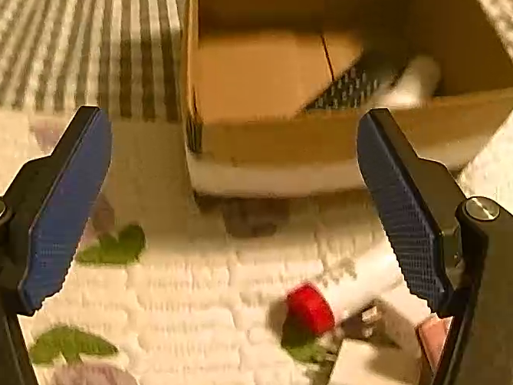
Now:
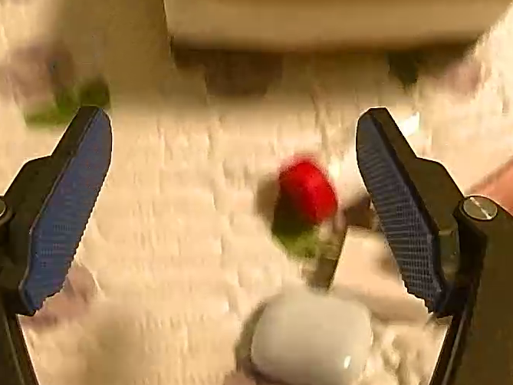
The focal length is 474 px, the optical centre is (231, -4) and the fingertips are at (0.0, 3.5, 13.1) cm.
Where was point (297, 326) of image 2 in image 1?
out of view
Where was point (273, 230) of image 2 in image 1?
[282, 342]
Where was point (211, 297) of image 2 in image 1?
out of view
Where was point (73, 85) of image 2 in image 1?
[114, 230]
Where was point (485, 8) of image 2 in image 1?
[467, 146]
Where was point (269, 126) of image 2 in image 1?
[278, 258]
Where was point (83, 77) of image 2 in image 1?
[122, 222]
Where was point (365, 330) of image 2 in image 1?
out of view
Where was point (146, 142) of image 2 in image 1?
[176, 274]
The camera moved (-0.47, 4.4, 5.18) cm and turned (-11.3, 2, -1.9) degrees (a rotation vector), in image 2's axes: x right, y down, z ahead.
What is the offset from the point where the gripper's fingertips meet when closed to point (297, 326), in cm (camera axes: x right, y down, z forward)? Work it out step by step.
In image 1: out of view, so can't triangulate
Depth by eye ≈ 15.9 cm
Right of the camera ≈ 2.8 cm
Down from the camera ≈ 13.6 cm
From the fingertips = (right, down, depth) - fingertips = (2.8, 13.6, 15.9) - (0.0, 3.5, 13.1) = (2.8, 10.1, 2.8) cm
If I closed now, would that point be between the fingertips? no
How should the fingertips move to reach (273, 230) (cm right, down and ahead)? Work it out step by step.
In image 1: (282, 342)
Lens distortion: too large to triangulate
Depth by eye ≈ 21.4 cm
Right of the camera ≈ 2.1 cm
Down from the camera ≈ 11.6 cm
From the fingertips = (right, down, depth) - fingertips = (2.1, 11.6, 21.4) - (0.0, 3.5, 13.1) = (2.1, 8.1, 8.3) cm
If I closed now, would that point be between the fingertips? no
